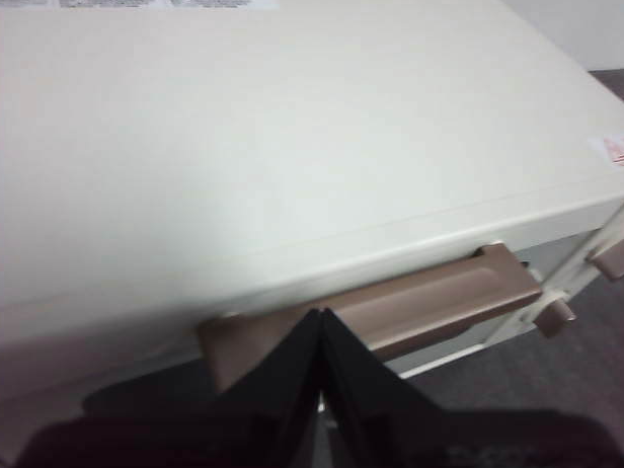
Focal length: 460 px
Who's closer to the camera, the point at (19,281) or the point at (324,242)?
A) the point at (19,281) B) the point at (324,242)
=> A)
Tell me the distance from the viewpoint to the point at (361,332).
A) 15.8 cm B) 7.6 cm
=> A)
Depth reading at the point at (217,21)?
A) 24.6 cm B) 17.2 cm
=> A)
